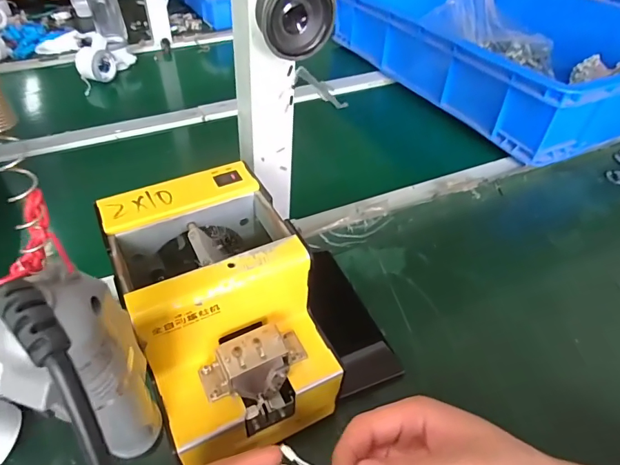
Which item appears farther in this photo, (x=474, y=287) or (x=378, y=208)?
(x=378, y=208)

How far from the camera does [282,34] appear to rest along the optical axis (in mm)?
295

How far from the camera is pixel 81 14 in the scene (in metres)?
1.049

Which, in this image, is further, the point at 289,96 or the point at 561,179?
the point at 561,179

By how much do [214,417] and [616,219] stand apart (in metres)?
0.558

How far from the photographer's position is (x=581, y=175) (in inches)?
24.10

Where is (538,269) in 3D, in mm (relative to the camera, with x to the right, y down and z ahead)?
(257, 42, 489)

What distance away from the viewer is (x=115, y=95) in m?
0.825

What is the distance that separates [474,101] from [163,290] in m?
0.593

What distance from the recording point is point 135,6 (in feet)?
3.588

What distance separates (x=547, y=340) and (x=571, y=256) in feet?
0.437

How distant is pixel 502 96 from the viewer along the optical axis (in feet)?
2.033

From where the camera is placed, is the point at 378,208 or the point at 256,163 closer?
the point at 256,163

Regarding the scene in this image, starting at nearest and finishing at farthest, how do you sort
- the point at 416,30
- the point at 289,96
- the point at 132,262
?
the point at 132,262
the point at 289,96
the point at 416,30

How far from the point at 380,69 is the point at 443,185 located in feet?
1.280

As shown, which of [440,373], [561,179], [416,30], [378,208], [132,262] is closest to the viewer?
[132,262]

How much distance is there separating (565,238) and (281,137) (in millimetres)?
375

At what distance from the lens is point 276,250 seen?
0.285 m

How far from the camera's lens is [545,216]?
546mm

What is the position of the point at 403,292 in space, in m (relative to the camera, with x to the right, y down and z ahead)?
(0.099, 0.064, 0.453)

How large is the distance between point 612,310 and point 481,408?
195mm

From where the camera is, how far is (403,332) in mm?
419

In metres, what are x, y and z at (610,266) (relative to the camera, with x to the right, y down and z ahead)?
(0.341, 0.039, 0.498)
